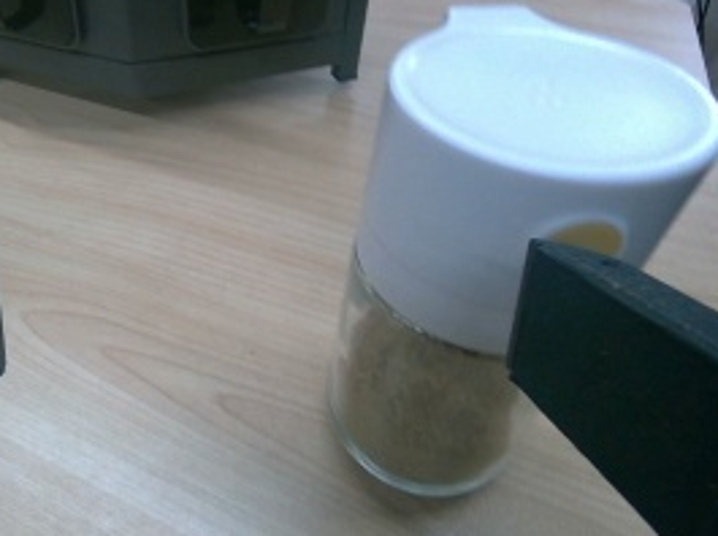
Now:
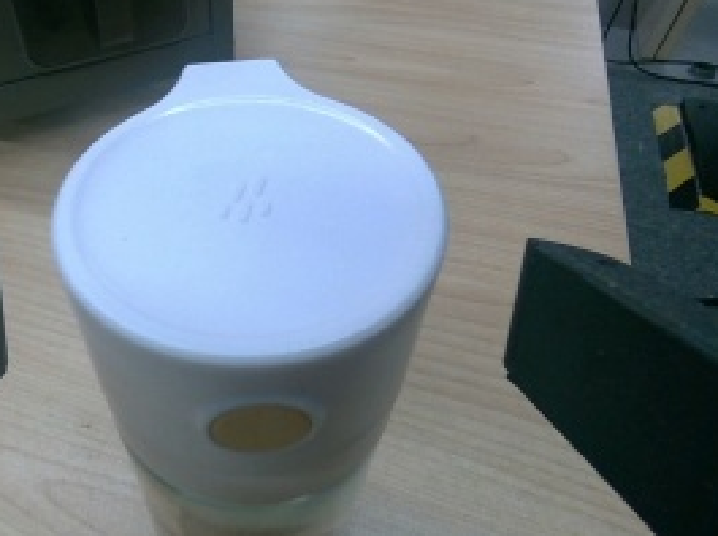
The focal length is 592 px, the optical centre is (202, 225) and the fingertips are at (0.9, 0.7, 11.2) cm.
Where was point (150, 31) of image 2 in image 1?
[298, 22]
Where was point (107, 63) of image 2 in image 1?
[252, 50]
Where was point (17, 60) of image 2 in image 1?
[177, 39]
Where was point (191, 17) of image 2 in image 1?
[330, 15]
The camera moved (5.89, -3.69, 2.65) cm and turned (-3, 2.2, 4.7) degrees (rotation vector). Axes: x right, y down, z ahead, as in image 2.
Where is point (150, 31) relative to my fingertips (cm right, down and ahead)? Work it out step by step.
Same point in image 1: (298, 22)
Lens distortion: small
Without the rotation = (298, 22) rotated by (3, -2.2, -4.7) degrees = (258, -19)
Shift in x = 258 - 150 = 108 px
Pixels from centre = 258 - 202 = 56 px
Depth = (focal length × move right - pixels from centre × move ahead) / shift = (592 × 5.89 - 56 × 2.65) / 108 = (3486.88 - 148.4) / 108 = 3338.48 / 108 = 30.9 cm
Right of the camera = (x - centre x) × depth / focal length = (150 - 202) × 30.9 / 592 = -2.7 cm
Down from the camera = (y - centre y) × depth / focal length = (31 - 225) × 30.9 / 592 = -10.1 cm
Offset = (right, down, depth) - fingertips = (-2.7, -10.1, 30.9) - (0.9, 0.7, 11.2) = (-3.6, -10.8, 19.7) cm
Between the fingers? no
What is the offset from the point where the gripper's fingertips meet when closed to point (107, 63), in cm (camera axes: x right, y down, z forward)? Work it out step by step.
Same point in image 1: (252, 50)
Lens distortion: small
Without the rotation = (252, 50) rotated by (3, -2.2, -4.7) degrees = (214, 14)
Shift in x = 214 - 107 = 107 px
Pixels from centre = 214 - 202 = 12 px
Depth = (focal length × move right - pixels from centre × move ahead) / shift = (592 × 5.89 - 12 × 2.65) / 107 = (3486.88 - 31.8) / 107 = 3455.08 / 107 = 32.3 cm
Right of the camera = (x - centre x) × depth / focal length = (107 - 202) × 32.3 / 592 = -5.2 cm
Down from the camera = (y - centre y) × depth / focal length = (63 - 225) × 32.3 / 592 = -8.8 cm
Offset = (right, down, depth) - fingertips = (-5.2, -8.8, 32.3) - (0.9, 0.7, 11.2) = (-6.1, -9.5, 21.1) cm
Between the fingers? no
